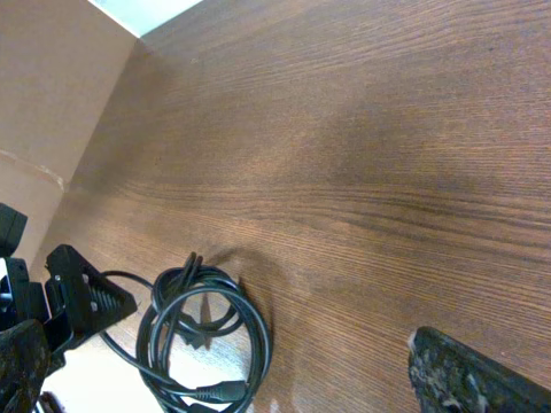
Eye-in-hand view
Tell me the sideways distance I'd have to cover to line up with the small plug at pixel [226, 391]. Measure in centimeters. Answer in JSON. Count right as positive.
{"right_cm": -0.5}

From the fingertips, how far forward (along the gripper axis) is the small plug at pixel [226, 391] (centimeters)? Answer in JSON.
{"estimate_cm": 12.8}

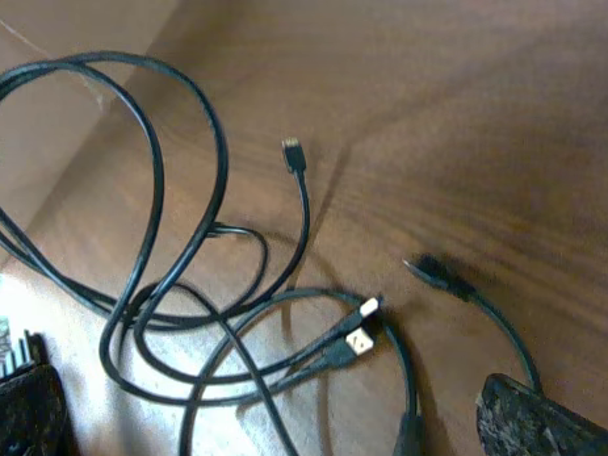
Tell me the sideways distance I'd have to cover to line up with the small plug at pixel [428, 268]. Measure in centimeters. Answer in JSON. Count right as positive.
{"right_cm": 8.9}

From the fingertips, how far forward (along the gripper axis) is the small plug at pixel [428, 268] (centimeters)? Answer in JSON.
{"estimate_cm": 14.6}

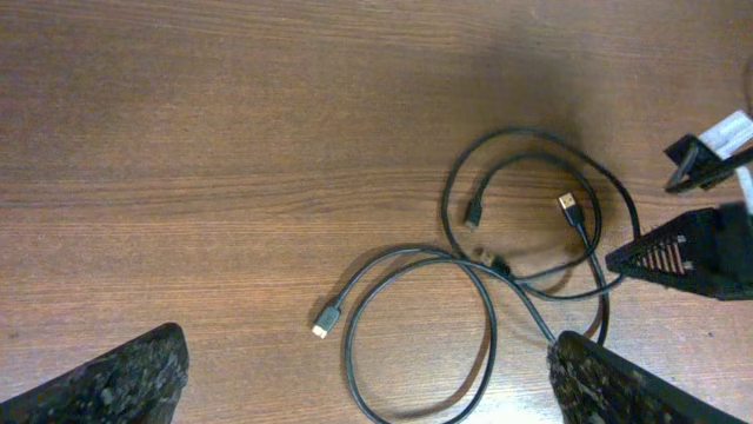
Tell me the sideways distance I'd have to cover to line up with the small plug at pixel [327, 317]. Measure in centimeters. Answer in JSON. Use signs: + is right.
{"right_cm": -4.1}

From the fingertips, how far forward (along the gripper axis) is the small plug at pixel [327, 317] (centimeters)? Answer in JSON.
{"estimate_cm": 17.4}

